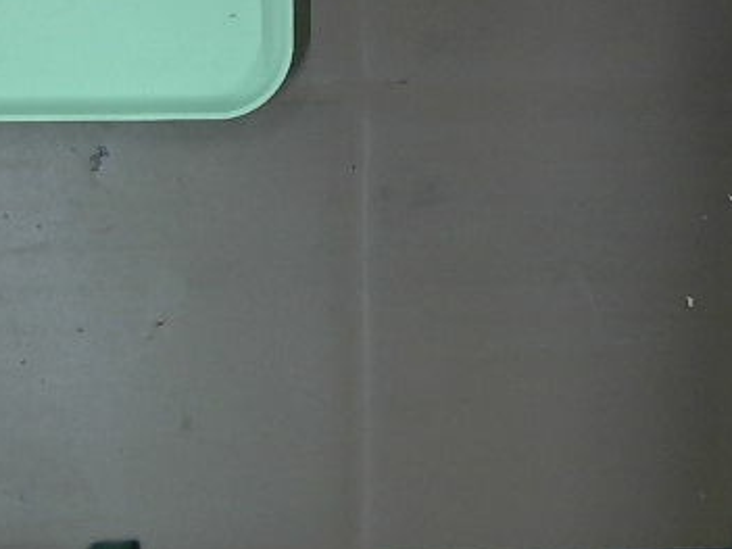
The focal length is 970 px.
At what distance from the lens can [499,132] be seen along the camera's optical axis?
0.437 meters

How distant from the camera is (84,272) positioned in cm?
44.5

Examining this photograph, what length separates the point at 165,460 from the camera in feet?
1.544

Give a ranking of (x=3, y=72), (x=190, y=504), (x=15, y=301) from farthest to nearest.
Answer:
(x=190, y=504), (x=15, y=301), (x=3, y=72)

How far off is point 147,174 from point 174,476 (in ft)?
0.485

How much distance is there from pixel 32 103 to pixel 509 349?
9.69 inches

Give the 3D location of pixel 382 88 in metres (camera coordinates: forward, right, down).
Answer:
(0.430, 0.007, -0.083)

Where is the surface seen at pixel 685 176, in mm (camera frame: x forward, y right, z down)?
(446, 147, -45)

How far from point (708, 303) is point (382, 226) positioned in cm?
16.0

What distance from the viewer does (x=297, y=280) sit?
0.451 meters

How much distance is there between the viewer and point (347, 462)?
0.476m

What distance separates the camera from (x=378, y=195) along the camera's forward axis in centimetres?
44.2

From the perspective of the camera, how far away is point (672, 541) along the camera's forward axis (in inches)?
19.47

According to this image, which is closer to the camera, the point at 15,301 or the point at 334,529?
the point at 15,301

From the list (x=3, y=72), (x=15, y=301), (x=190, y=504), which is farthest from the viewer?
(x=190, y=504)

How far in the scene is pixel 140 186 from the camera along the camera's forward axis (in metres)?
0.436

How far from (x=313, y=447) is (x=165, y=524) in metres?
0.082

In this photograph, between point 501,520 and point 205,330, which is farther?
point 501,520

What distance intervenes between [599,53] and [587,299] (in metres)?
0.115

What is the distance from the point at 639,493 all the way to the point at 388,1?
0.881 ft

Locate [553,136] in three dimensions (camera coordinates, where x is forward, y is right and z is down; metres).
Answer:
(0.439, 0.085, -0.063)

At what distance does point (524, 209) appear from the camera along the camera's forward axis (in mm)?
447
